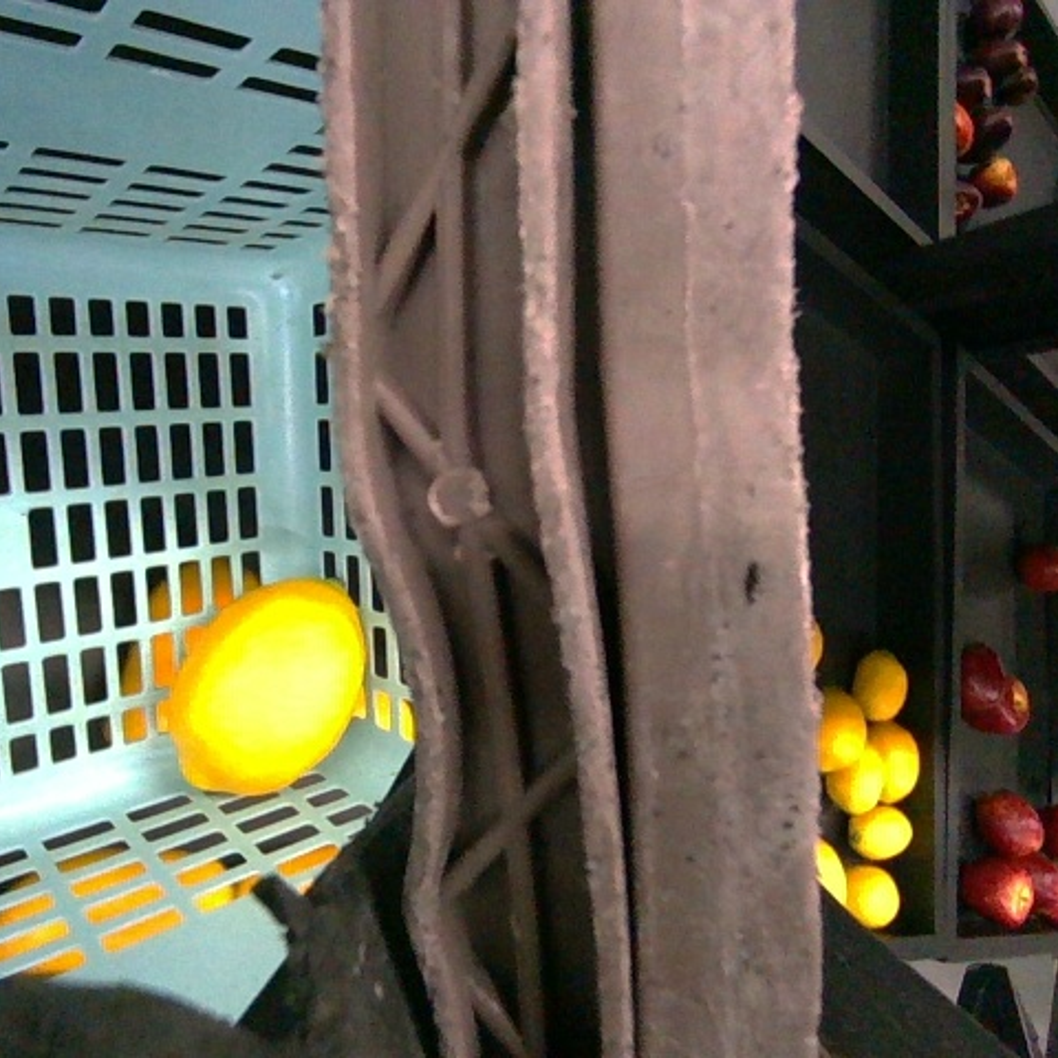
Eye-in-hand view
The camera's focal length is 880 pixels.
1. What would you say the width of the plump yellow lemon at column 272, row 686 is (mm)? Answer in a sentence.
The real width of the plump yellow lemon at column 272, row 686 is roughly 82 mm.
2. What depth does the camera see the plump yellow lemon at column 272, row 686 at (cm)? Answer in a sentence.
Looking through the camera, the plump yellow lemon at column 272, row 686 is about 32.1 cm away.
